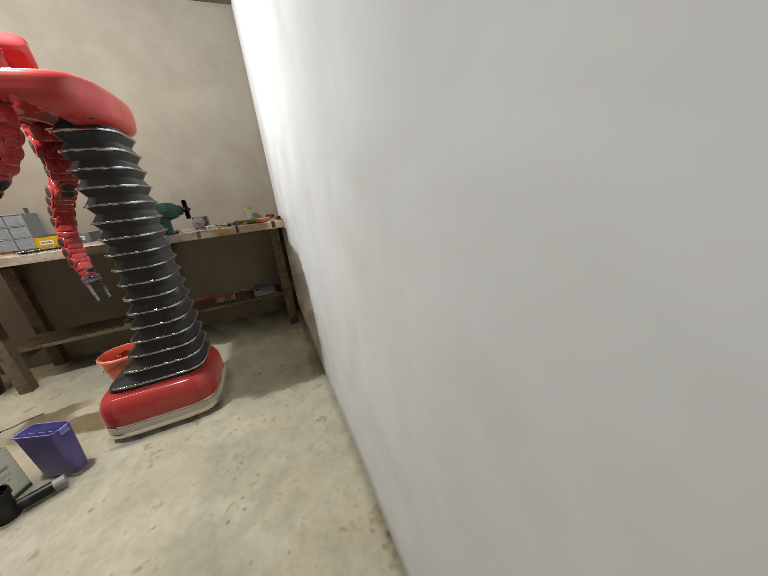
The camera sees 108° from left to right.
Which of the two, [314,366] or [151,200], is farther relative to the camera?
[314,366]

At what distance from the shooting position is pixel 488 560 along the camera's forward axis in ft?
1.081

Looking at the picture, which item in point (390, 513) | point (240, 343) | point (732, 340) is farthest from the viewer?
point (240, 343)

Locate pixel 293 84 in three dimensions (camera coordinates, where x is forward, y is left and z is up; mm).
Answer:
(733, 237, 532)

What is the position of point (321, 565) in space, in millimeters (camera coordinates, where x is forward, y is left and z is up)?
(860, 192, -852)

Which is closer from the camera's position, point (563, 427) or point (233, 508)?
point (563, 427)

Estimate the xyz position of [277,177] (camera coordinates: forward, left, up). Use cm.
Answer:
(183.5, 69.8, 72.4)

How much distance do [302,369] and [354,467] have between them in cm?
83.4

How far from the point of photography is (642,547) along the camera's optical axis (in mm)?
157

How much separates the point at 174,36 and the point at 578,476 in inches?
126.21

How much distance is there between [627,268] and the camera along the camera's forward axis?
0.438 feet

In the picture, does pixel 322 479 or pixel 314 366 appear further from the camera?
pixel 314 366

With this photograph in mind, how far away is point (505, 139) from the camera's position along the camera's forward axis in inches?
7.07

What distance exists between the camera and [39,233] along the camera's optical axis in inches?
79.03

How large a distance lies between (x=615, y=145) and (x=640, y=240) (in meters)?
0.045

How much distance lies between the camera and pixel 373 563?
851 mm

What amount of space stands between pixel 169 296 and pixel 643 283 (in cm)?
174.2

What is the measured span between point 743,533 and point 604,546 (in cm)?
9.0

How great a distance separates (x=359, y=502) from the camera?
1022mm

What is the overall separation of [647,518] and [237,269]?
2.950m

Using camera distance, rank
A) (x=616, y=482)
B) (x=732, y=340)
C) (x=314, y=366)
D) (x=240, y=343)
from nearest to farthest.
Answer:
(x=732, y=340)
(x=616, y=482)
(x=314, y=366)
(x=240, y=343)

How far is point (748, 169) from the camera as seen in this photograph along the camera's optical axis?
95 mm

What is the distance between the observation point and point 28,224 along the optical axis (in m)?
1.932
